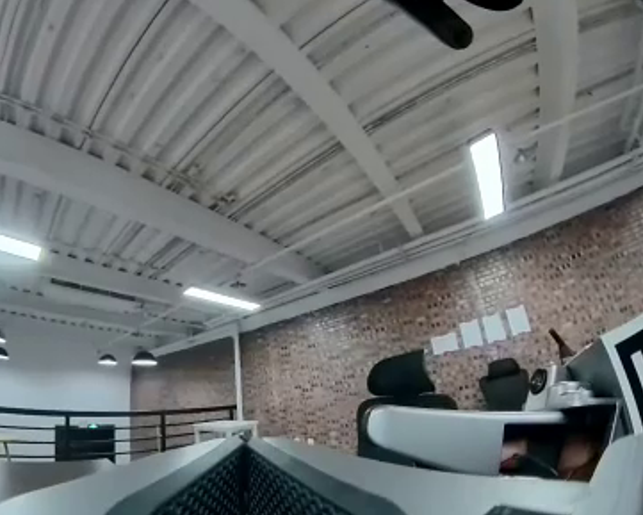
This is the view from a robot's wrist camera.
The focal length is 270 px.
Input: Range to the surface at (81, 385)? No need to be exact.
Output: ~14 ft.
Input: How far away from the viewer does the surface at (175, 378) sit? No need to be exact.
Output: ~18 ft.
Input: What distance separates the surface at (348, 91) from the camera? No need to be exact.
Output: ~6 ft.
